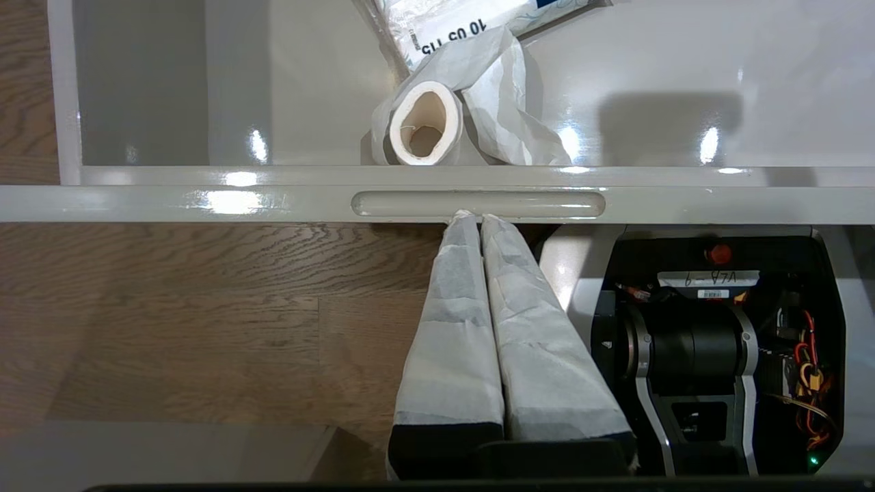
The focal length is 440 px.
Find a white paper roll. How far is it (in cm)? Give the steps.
Location: (426, 118)
Endpoints: (390, 123), (462, 123)
Size in pixels = 462 - 390 = 72 px
Real size ≈ 5.3 cm
Distance = focal length × real size / size in pixels = 440 × 5.3 / 72 = 32.4 cm
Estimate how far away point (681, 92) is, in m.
0.41
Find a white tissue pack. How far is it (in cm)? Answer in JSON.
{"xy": [424, 22], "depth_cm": 37.8}
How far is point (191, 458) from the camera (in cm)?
77.3
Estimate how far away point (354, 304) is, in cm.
83.6
